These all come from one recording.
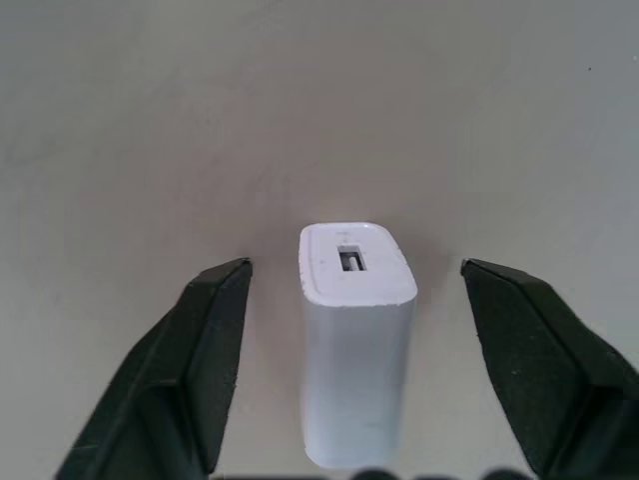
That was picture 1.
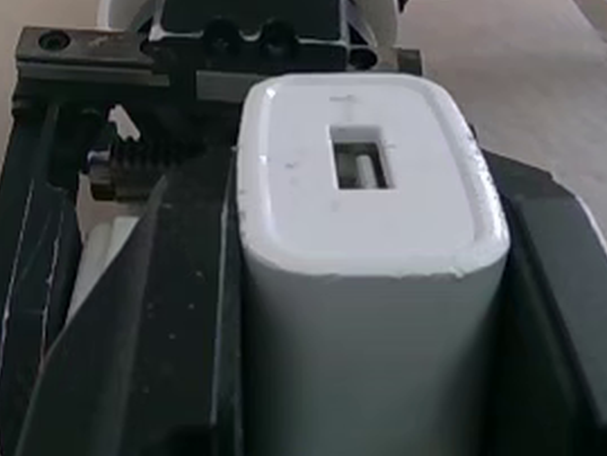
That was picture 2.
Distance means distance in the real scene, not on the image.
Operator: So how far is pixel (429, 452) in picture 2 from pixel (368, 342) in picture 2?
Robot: 0.6 in
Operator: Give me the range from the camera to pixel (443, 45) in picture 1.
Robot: 3.5 in
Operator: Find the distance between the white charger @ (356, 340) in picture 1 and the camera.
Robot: 3.2 in
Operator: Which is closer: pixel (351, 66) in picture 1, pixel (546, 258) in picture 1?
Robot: pixel (351, 66) in picture 1
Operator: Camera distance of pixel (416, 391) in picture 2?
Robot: 3.0 in
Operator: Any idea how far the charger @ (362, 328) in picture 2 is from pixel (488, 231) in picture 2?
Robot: 0.5 in
